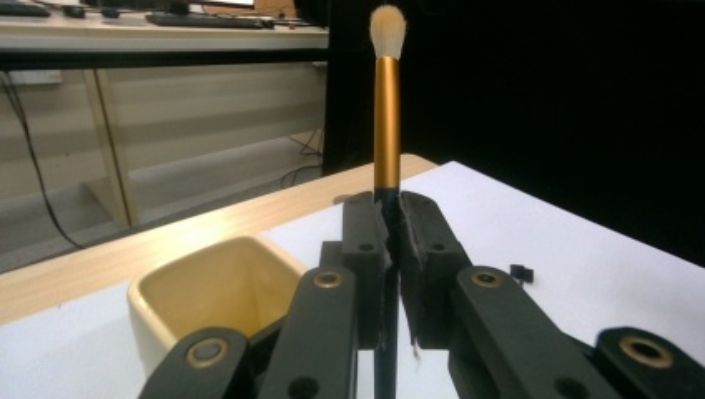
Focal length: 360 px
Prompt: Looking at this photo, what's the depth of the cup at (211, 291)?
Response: Approx. 9.1 inches

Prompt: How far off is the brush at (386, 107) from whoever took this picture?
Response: Approx. 3.3 inches

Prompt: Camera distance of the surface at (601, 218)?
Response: Approx. 37.3 inches

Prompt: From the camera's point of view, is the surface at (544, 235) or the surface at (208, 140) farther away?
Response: The surface at (208, 140)

